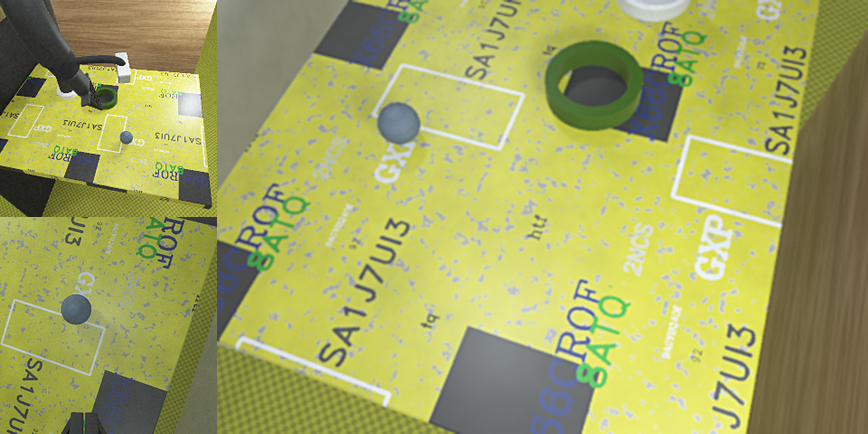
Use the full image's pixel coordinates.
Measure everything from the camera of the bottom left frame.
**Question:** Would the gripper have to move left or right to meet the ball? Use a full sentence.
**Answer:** The lateral correction needed for the ball is to the left.

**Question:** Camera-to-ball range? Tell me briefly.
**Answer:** The ball appears at a camera distance of 28.4 cm.

